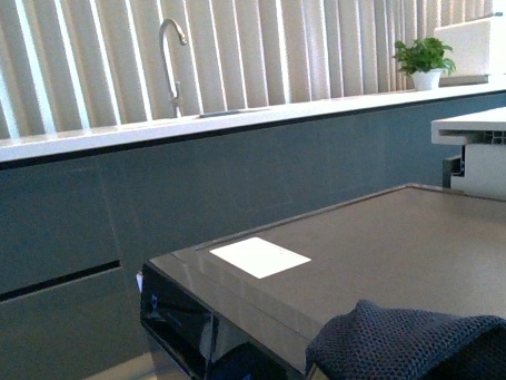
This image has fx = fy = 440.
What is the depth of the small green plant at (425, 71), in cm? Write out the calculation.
True size: about 26.5 cm
Edges: (421, 39), (428, 90)
Size in the image = sqrt((428 - 421)^2 + (90 - 39)^2) = 51 px
Distance = focal length * true size / size in the image = 440 * 26.5 / 51 = 228.6 cm
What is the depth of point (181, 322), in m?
0.481
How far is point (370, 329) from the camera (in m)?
0.086
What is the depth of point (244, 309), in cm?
41.5
